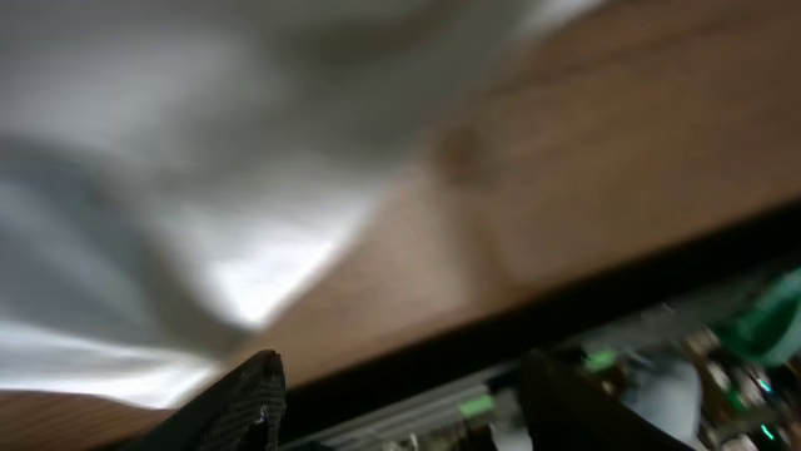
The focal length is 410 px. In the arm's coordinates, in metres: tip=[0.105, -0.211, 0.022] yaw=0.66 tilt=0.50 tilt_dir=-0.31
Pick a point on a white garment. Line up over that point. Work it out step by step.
White garment: at (238, 112)
Going straight down, the gripper lands at: (365, 255)
Error right in the image ≈ -0.020 m
Error up in the image ≈ 0.051 m
Image right, in the arm's axes = (cos(yaw), sin(yaw)) = (cos(0.66), sin(0.66)) = (0.790, 0.613)
Image up, in the arm's axes = (-sin(yaw), cos(yaw)) = (-0.613, 0.790)
Move = error right * image right + error up * image up = -0.020 * (0.790, 0.613) + 0.051 * (-0.613, 0.790) = (-0.047, 0.028) m
New position = tip + move = (0.105, -0.211) + (-0.047, 0.028) = (0.058, -0.183) m
Length of the move = sqrt((-0.047)^2 + 0.028^2) = 0.055 m
Already lined up (within 0.02 m)? 0.055 >= 0.02, so no
